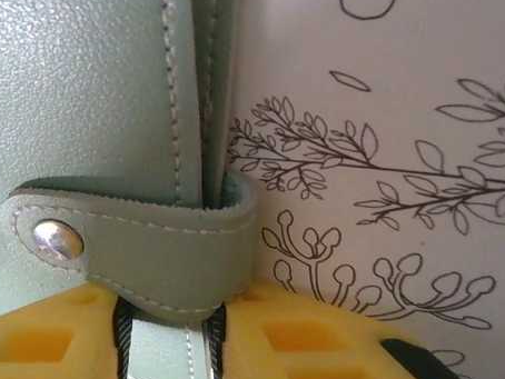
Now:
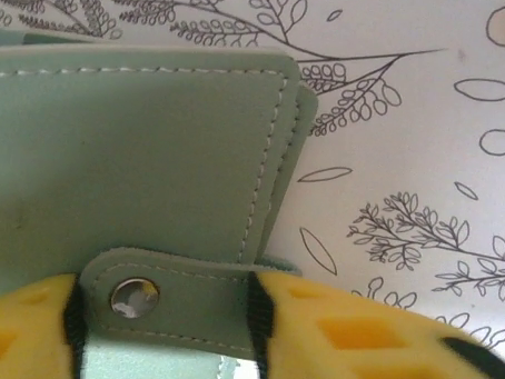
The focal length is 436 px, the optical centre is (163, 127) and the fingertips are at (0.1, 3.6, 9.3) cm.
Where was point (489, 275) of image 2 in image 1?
[431, 198]
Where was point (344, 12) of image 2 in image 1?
out of view
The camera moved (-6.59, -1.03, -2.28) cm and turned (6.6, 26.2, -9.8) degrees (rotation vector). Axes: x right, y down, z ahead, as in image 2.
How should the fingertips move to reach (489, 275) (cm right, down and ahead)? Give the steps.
In image 1: (431, 198)
Lens distortion: small
Corrected for the turn = (431, 198) rotated by (-6.6, -26.2, 9.8) degrees = (191, 261)
Parallax in x = 191 - 489 = -298 px
Pixels from centre = 191 - 163 = 28 px
Depth = (focal length * move right - pixels from centre * move ahead) / parallax = (436 * (-6.59) - 28 * (-2.28)) / (-298) = (-2873.24 - (-63.84)) / (-298) = -2809.4 / (-298) = 9.4 cm
Right of the camera = (x - centre x) * depth / focal length = (489 - 163) * 9.4 / 436 = 7.0 cm
Down from the camera = (y - centre y) * depth / focal length = (275 - 127) * 9.4 / 436 = 3.2 cm
Offset = (right, down, depth) - fingertips = (7.0, 3.2, 9.4) - (0.1, 3.6, 9.3) = (6.9, -0.4, 0.1) cm
Between the fingers? no
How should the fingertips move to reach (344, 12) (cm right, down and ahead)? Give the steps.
In image 1: out of view, so can't triangulate
Depth by eye ~ 8.3 cm
Right of the camera = (x - centre x) * depth / focal length = (344 - 163) * 8.3 / 436 = 3.4 cm
Down from the camera = (y - centre y) * depth / focal length = (12 - 127) * 8.3 / 436 = -2.2 cm
Offset = (right, down, depth) - fingertips = (3.4, -2.2, 8.3) - (0.1, 3.6, 9.3) = (3.3, -5.8, -1.0) cm
Between the fingers? no
